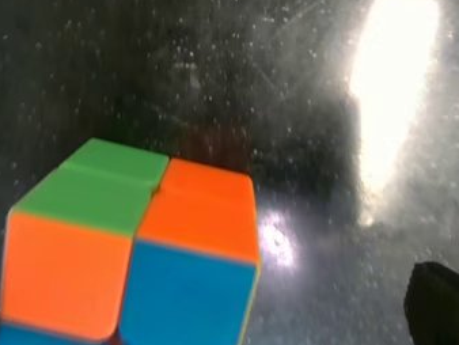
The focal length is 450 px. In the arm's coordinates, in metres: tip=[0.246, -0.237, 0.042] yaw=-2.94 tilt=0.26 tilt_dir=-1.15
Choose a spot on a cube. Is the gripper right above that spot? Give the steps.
Cube: pixel (137, 257)
Spot straight below the gripper: (208, 261)
Error right in the image ≈ -0.013 m
Error up in the image ≈ 0.007 m
Image right, in the arm's axes = (cos(yaw), sin(yaw)) = (cos(-2.94), sin(-2.94)) = (-0.980, -0.200)
Image up, in the arm's axes = (-sin(yaw), cos(yaw)) = (0.200, -0.980)
Move = error right × image right + error up × image up = -0.013 × (-0.980, -0.200) + 0.007 × (0.200, -0.980) = (0.014, -0.004) m
Goal = tip + move = (0.246, -0.237) + (0.014, -0.004) = (0.260, -0.241) m
Distance to move = √(0.014² + (-0.004)²) = 0.015 m
Lined up (within 0.02 m)? 0.015 < 0.02, so yes
